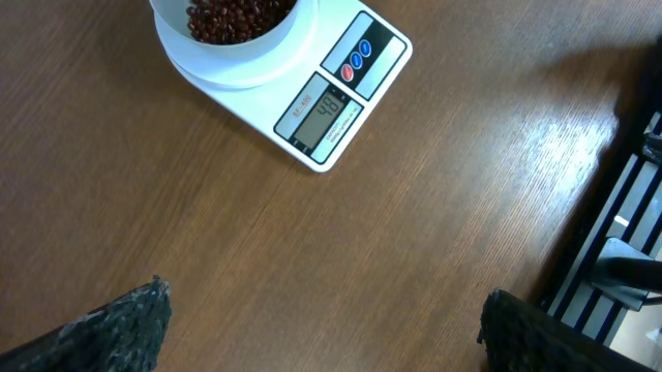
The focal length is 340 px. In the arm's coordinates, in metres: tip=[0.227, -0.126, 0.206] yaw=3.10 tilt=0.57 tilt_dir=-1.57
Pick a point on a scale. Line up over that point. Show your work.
Scale: at (304, 89)
Spot straight below the gripper: (335, 250)
Offset right in the image ≈ -0.029 m
Offset up in the image ≈ 0.144 m
Image right, in the arm's axes = (cos(yaw), sin(yaw)) = (cos(3.10), sin(3.10)) = (-0.999, 0.042)
Image up, in the arm's axes = (-sin(yaw), cos(yaw)) = (-0.042, -0.999)
Move = offset right * image right + offset up * image up = -0.029 * (-0.999, 0.042) + 0.144 * (-0.042, -0.999) = (0.023, -0.145) m
Goal = tip + move = (0.227, -0.126) + (0.023, -0.145) = (0.250, -0.271) m
Length of the move = sqrt(0.023^2 + (-0.145)^2) = 0.147 m
Lined up to begin with (within 0.02 m)? 0.147 >= 0.02, so no
